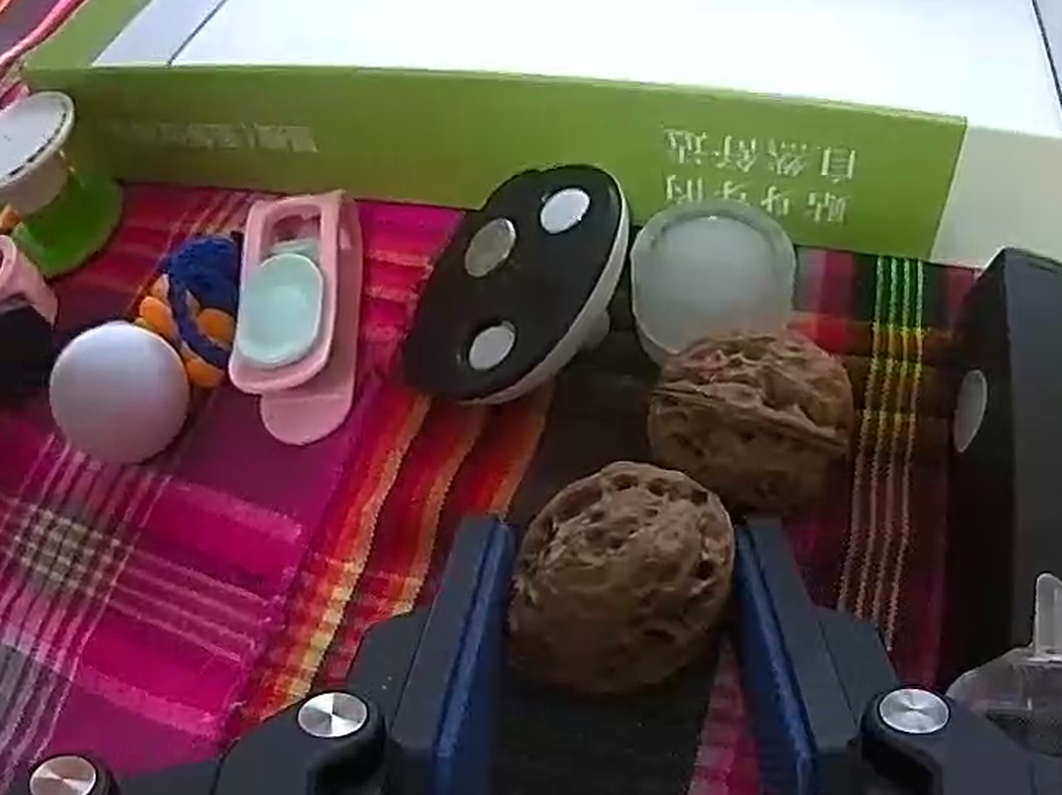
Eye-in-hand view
Q: Which is the more distant of the white ball located at (121,393) and the walnut located at (628,559)?
A: white ball
Q: The walnut located at (628,559) width in cm? Digits only.
A: 2.6
